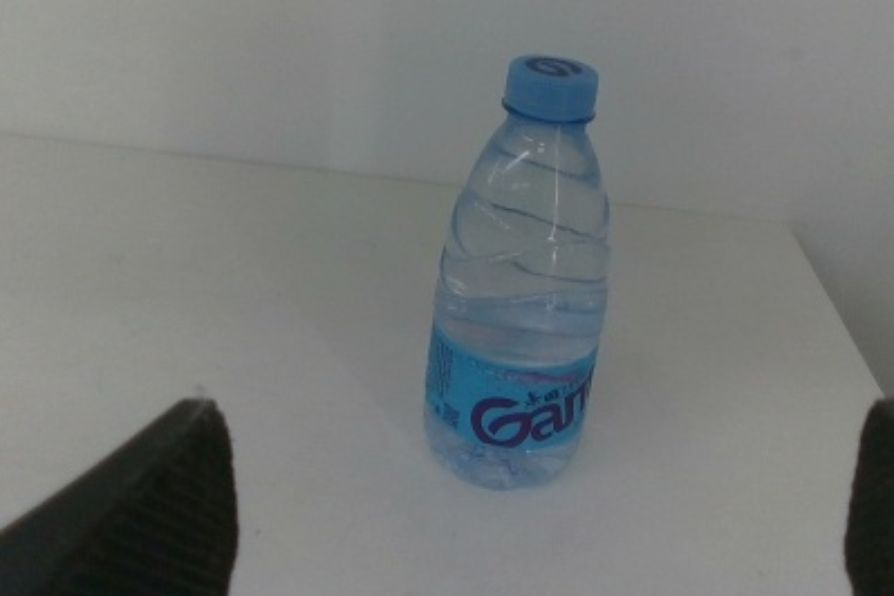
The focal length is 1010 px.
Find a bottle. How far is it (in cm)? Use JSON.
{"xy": [518, 319], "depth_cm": 35.8}
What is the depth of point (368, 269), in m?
0.544
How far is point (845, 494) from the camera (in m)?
0.422
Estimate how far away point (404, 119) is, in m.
0.632
